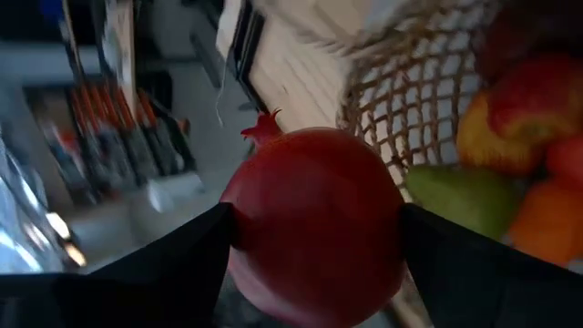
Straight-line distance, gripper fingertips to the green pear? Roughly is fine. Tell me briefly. Measured at the fingertips, my distance to the green pear is 19 centimetres.
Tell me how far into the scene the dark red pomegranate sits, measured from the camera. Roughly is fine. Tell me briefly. The estimated depth of the dark red pomegranate from the camera is 9 centimetres.
